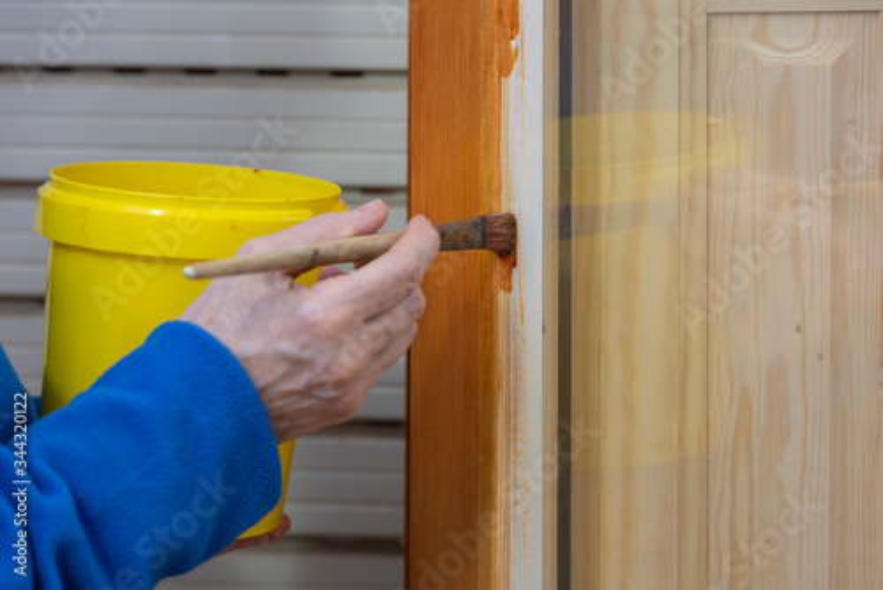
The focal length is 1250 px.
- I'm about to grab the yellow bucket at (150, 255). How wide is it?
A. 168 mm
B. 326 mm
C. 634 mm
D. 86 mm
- A.
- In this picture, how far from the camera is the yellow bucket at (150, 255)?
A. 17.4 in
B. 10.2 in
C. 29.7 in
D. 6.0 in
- C.
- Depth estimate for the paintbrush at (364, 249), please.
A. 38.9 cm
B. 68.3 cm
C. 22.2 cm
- B.
